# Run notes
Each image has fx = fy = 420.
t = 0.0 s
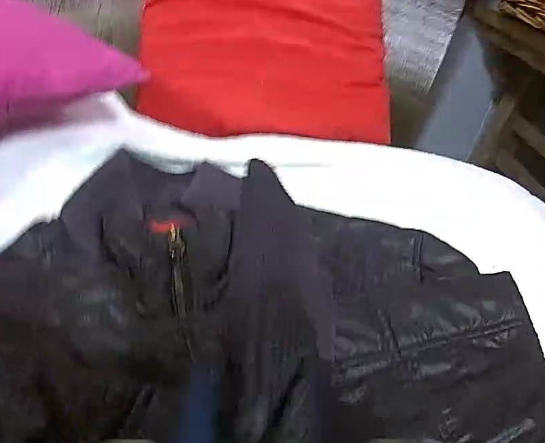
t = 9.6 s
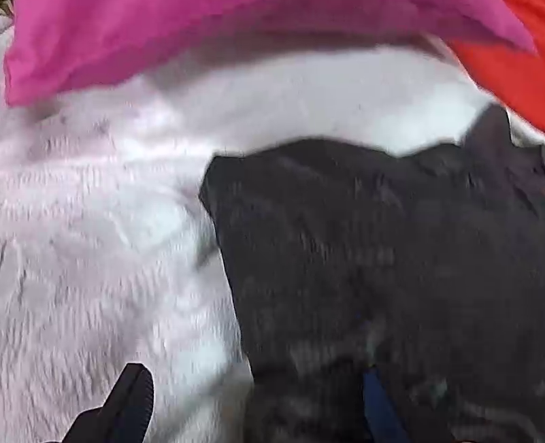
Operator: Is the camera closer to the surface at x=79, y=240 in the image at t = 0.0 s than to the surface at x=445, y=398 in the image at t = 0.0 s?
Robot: no
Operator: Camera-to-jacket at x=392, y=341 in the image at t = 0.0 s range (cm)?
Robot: 24.6 centimetres
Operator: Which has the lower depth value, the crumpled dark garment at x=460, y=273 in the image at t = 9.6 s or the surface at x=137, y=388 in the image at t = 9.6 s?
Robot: the surface at x=137, y=388 in the image at t = 9.6 s
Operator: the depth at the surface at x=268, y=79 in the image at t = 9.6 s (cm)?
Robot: 26.9 centimetres
